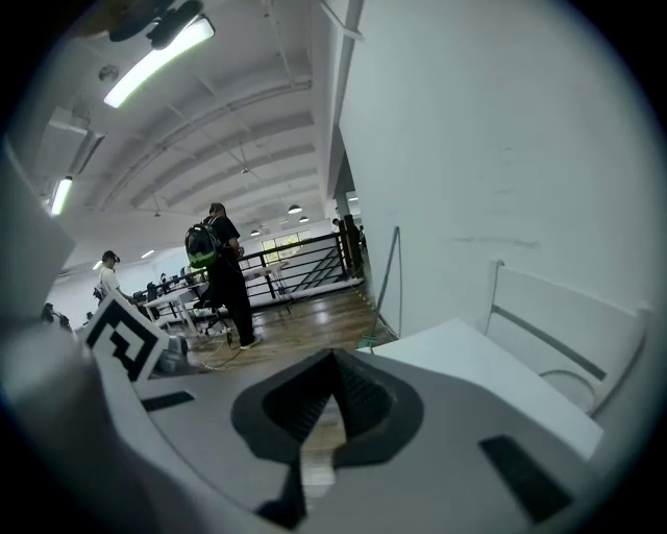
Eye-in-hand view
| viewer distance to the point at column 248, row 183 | 156 inches |
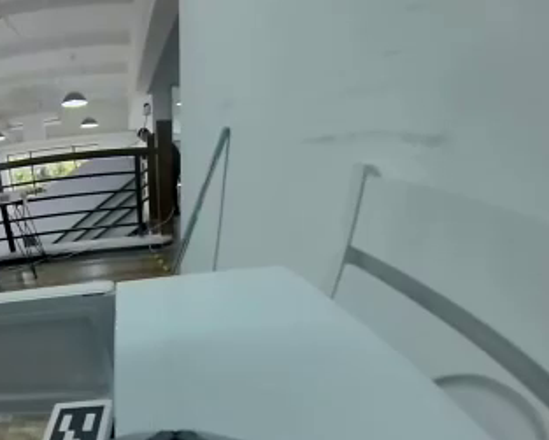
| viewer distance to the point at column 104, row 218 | 87 inches |
